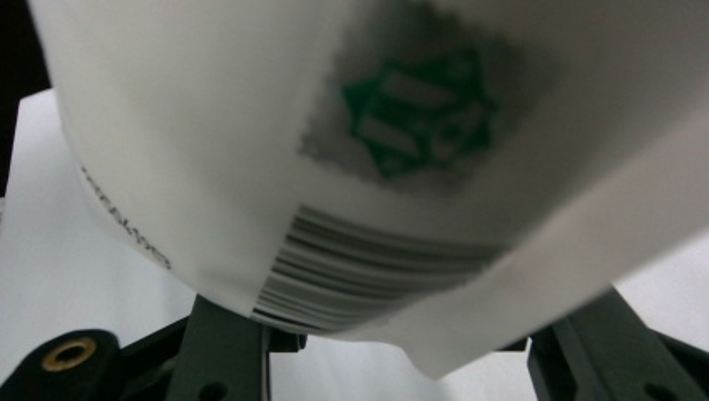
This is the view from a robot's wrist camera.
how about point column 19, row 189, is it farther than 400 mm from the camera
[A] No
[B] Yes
[A]
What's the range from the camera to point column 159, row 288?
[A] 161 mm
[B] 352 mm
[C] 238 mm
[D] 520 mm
[A]
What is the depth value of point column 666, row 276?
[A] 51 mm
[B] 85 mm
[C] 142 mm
[C]
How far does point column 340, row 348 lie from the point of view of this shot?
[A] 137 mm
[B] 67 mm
[A]
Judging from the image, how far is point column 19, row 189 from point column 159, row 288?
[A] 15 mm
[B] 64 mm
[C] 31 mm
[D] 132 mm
[D]
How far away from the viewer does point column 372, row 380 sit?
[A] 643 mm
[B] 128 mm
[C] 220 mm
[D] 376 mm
[B]
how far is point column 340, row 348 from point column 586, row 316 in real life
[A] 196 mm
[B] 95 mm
[B]
